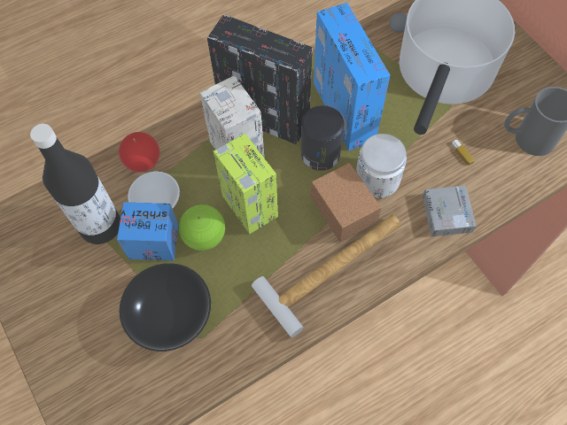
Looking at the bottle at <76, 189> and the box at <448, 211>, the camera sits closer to the bottle.
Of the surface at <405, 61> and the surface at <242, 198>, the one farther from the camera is the surface at <405, 61>.
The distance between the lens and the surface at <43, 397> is 102.7 cm.
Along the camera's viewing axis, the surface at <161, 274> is 109.0 cm out.
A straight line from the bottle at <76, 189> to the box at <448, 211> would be 62.3 cm long.
